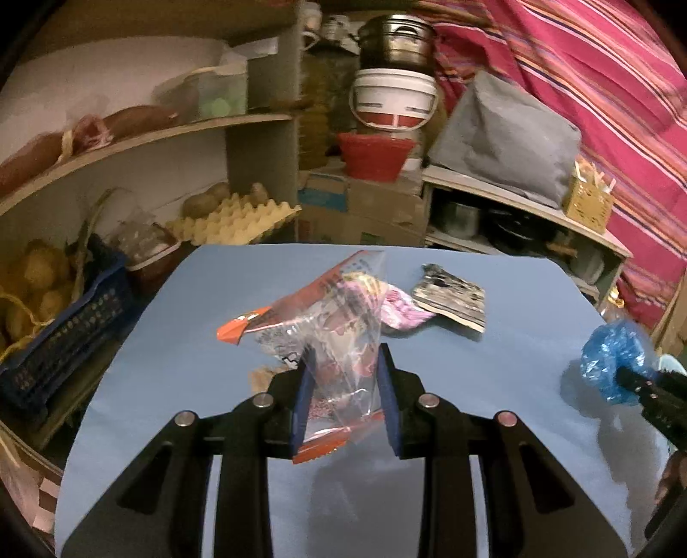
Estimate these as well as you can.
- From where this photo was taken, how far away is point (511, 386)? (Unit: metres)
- approx. 0.218m
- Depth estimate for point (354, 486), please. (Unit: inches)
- approx. 5.9in
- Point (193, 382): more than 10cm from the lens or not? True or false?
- true
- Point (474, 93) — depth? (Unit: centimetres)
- approx. 59.7cm
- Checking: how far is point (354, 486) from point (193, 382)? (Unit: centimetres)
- approx. 17.3cm
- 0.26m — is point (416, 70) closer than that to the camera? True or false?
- false
